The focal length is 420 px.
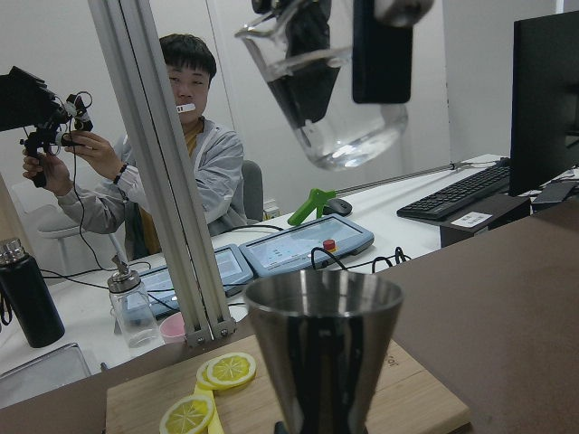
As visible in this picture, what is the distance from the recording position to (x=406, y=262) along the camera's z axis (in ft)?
2.317

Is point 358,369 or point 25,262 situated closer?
point 358,369

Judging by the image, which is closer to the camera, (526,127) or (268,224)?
(526,127)

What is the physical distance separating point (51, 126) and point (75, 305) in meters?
0.438

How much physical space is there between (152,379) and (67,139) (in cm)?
73.1

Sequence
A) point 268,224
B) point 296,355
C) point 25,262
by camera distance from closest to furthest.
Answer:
point 296,355 → point 25,262 → point 268,224

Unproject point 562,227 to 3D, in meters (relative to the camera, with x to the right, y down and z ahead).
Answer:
(0.469, 0.014, 0.722)

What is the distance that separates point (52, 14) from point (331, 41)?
95.53 inches

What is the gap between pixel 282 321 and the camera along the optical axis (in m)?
0.104

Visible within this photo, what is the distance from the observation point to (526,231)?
2.394 feet

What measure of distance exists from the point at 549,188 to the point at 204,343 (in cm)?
91.1

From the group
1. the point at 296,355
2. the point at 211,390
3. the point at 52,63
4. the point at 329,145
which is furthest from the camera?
the point at 52,63

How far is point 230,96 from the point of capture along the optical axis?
245.9cm

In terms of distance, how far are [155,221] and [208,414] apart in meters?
0.233

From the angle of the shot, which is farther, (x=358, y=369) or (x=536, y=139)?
(x=536, y=139)

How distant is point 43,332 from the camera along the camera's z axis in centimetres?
85.8

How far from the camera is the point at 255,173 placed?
1656 mm

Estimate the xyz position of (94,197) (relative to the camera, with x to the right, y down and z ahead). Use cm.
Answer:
(-57.1, -6.4, 122.9)

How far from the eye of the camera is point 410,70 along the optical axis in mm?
130

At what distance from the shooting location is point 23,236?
108.7 centimetres

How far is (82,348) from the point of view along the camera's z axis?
83.0 cm

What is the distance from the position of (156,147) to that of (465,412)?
0.427 m

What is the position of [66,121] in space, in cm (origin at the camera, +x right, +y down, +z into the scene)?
(-55.5, -24.3, 104.3)
